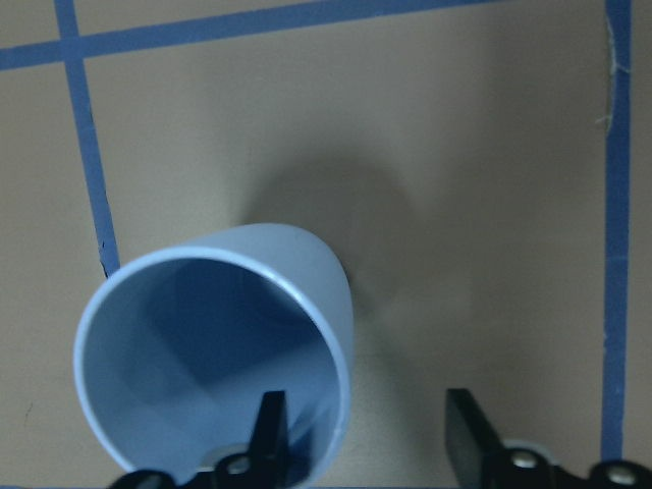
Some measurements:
1. How far is the spot at 119,112 from where the picture was taken (centimeters)?
22.9
2. Please tell me the depth of the spot at 166,83 as seen from the camera. (Unit: centimeters)
22.2
3. Tell me the distance from the viewpoint to the spot at 162,151. (Unit: centimeters)
23.1
4. How far off is the spot at 75,52 from whoever took this picture (centimeters)?
22.5
